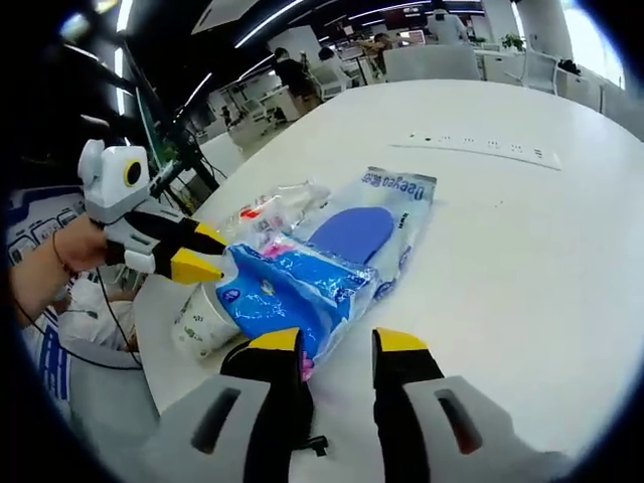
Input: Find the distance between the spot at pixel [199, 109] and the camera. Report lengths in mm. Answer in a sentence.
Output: The camera sees the spot at pixel [199, 109] at a depth of 3722 millimeters.
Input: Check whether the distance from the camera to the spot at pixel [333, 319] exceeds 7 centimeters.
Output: yes
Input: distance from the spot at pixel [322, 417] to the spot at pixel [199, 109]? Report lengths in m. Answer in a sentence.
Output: The vector from the spot at pixel [322, 417] to the spot at pixel [199, 109] has a length of 5.808 meters.
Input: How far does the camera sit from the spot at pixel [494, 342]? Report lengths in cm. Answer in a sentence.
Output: In this image, the depth of the spot at pixel [494, 342] is roughly 10.7 centimeters.
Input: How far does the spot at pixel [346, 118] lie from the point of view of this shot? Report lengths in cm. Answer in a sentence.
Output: The spot at pixel [346, 118] is at a depth of 51.6 centimeters.
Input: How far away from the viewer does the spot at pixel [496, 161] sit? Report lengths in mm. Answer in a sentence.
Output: Looking through the camera, the spot at pixel [496, 161] is about 219 millimeters away.
